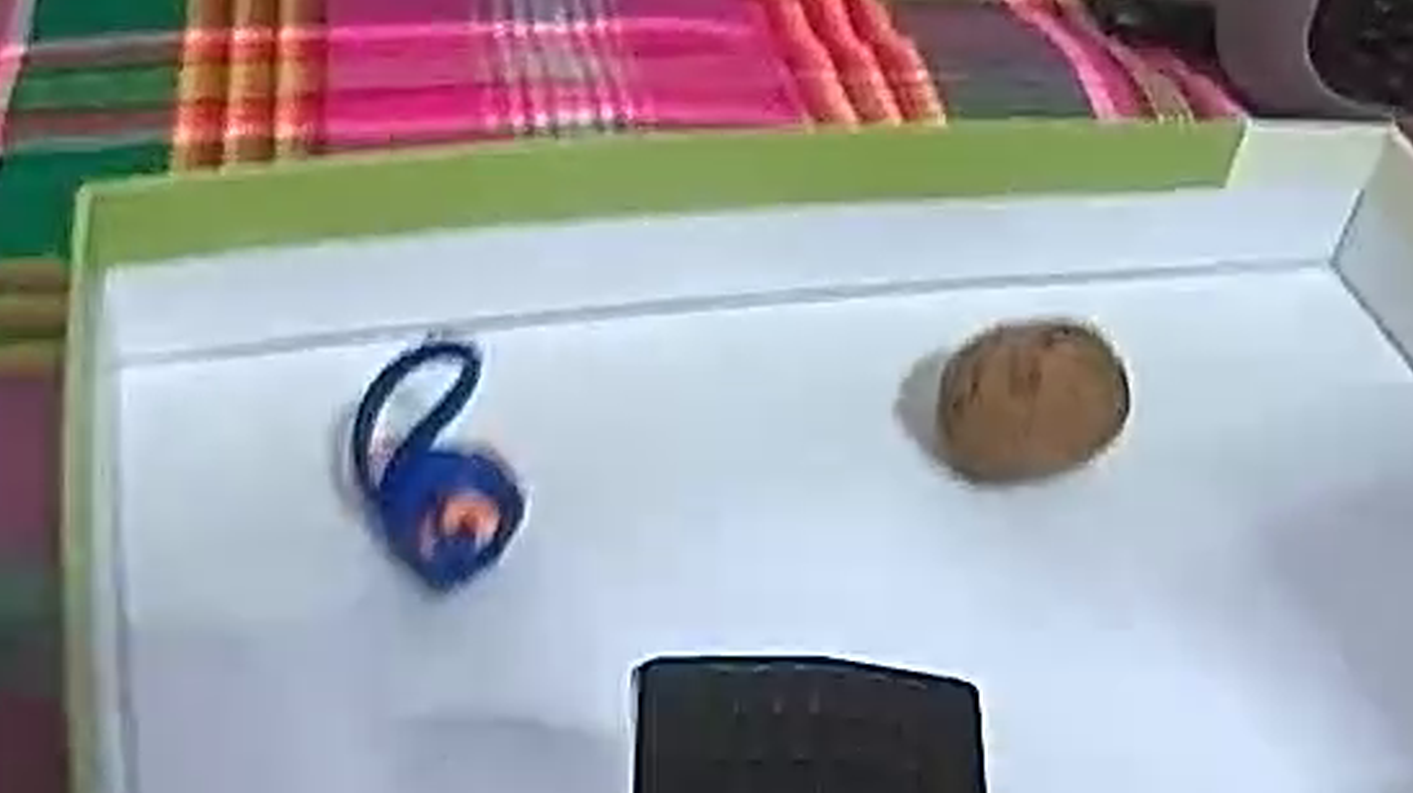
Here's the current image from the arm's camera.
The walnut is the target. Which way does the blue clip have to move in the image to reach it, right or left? right
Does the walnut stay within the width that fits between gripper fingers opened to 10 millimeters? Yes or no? no
